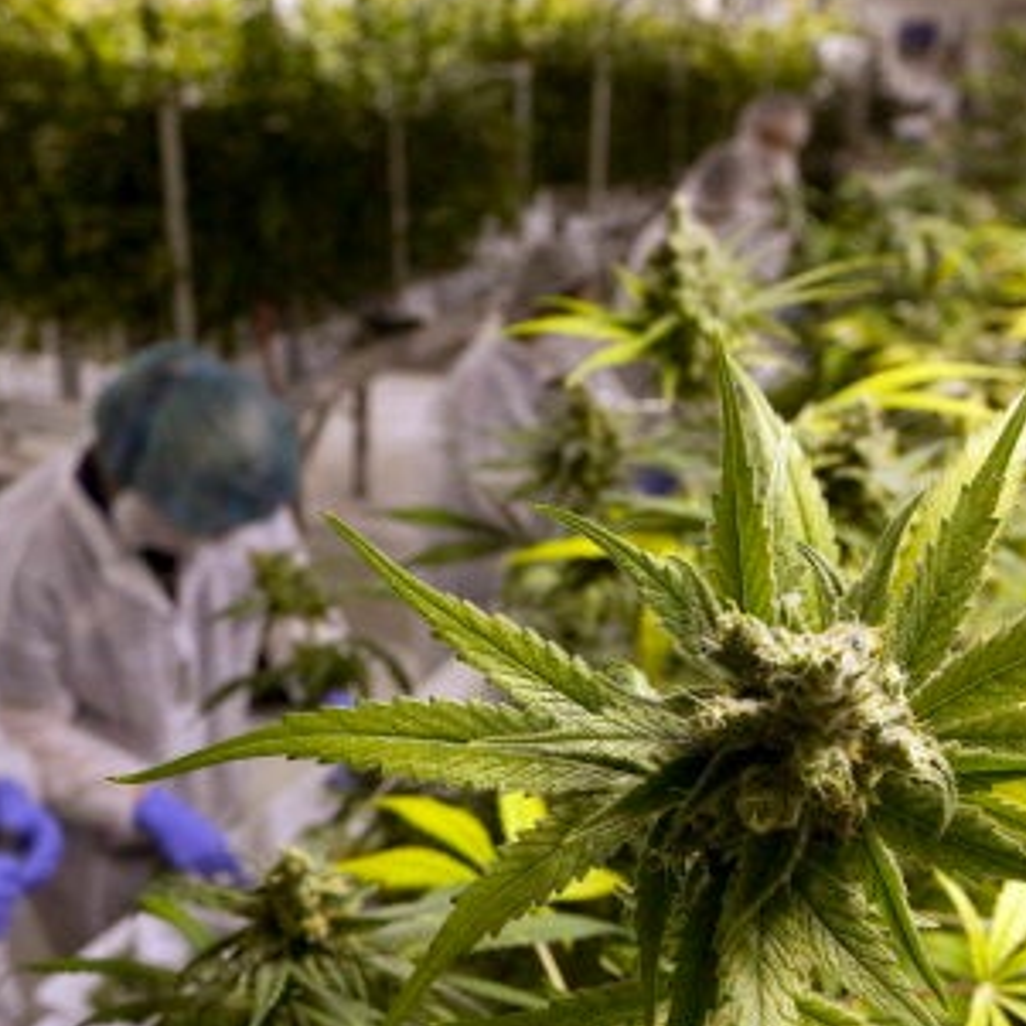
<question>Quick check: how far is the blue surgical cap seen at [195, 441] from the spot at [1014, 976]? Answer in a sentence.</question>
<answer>That's roughly 1388 mm.</answer>
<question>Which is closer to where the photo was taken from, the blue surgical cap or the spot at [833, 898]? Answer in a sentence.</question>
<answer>That's the spot at [833, 898].</answer>
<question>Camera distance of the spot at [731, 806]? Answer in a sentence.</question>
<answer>The depth is 763 mm.</answer>
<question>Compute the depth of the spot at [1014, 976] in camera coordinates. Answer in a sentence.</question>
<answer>I'd estimate 945 mm.</answer>
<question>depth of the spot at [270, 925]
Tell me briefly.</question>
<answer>919 mm, roughly.</answer>
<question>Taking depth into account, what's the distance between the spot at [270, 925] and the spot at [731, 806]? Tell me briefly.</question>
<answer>Just about 267 mm.</answer>
